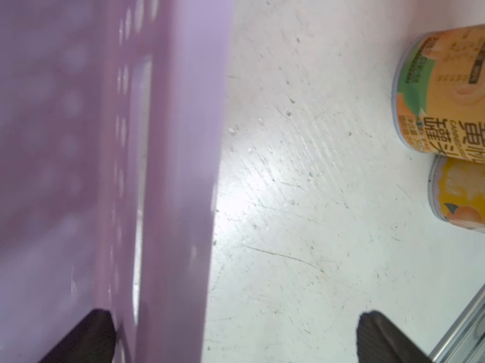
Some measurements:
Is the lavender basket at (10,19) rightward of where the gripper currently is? No.
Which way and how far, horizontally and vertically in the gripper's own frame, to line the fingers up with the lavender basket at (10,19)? 7.8 cm to the left / 7.9 cm up.
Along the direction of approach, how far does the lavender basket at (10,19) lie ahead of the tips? 5.4 cm.
